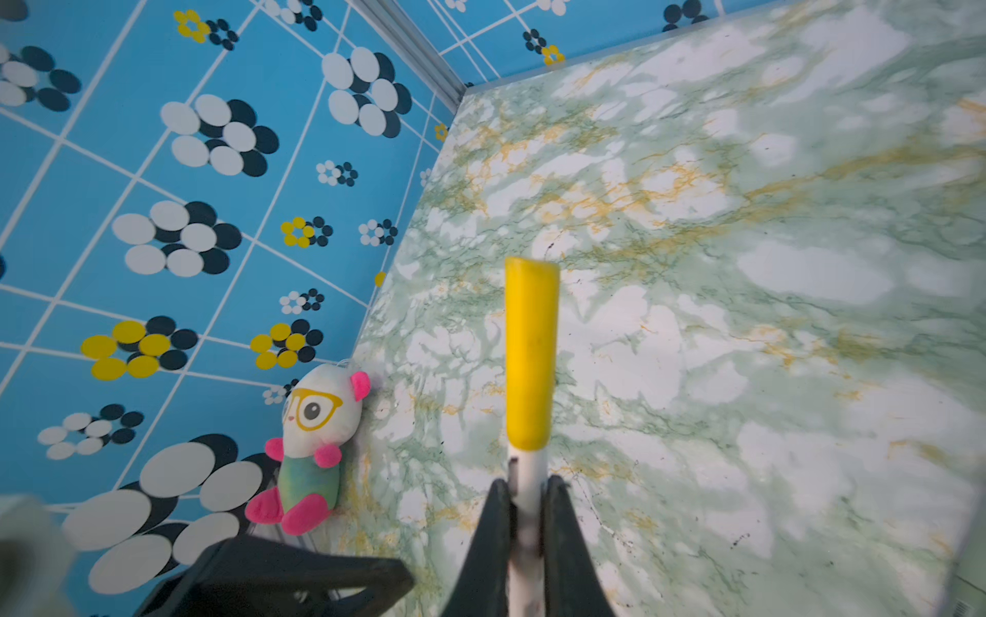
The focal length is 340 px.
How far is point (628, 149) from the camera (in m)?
0.392
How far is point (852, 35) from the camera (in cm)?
28.0
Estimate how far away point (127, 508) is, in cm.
45.9
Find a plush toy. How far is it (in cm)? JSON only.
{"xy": [323, 405], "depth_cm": 45.3}
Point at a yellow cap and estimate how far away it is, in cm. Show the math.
Position in the image: (532, 277)
Edge pixels: (532, 260), (532, 450)
Apparent size = 450 - 260 = 190 px
True size: about 4.0 cm
Depth = focal length * true size / apparent size = 340 * 4.0 / 190 = 7.2 cm
